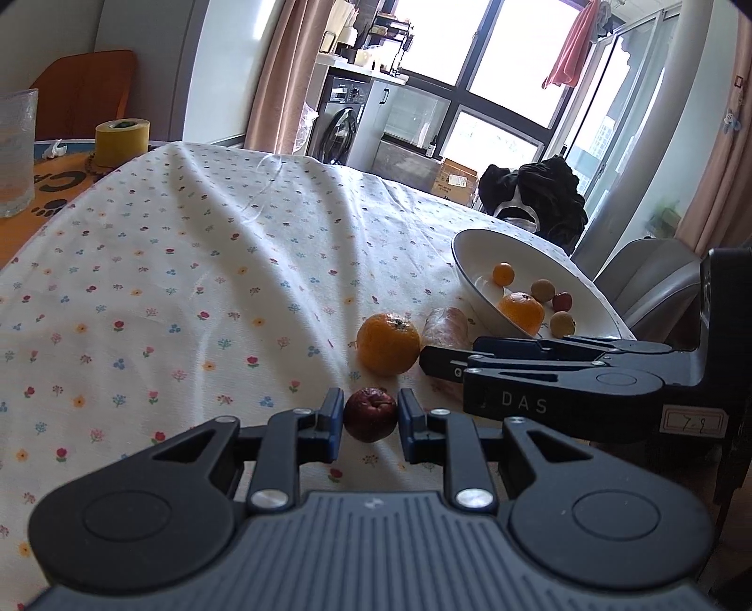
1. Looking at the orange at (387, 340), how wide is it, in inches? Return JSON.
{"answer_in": 1.5}
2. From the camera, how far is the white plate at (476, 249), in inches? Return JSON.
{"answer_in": 14.0}
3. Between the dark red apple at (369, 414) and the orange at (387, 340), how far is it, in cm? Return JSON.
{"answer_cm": 7.6}
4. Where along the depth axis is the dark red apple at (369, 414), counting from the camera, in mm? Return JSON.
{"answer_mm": 128}
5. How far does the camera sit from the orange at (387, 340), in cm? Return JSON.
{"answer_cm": 20.0}
